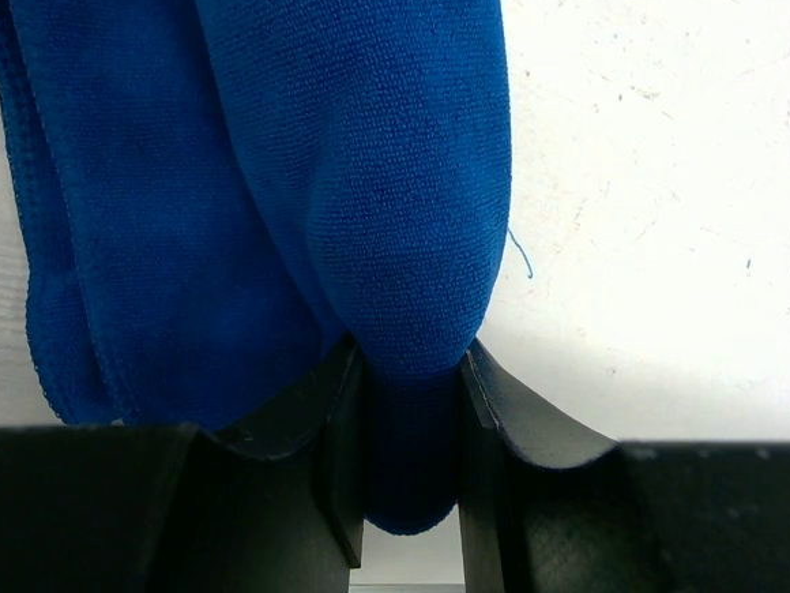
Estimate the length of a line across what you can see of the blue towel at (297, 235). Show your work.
True span ~ 12.4 cm
Edge pixels: (23, 235), (504, 235)
Apparent span = 504 - 23 = 481 px
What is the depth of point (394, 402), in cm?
12.1
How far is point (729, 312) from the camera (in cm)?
25.9
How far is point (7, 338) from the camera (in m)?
0.14
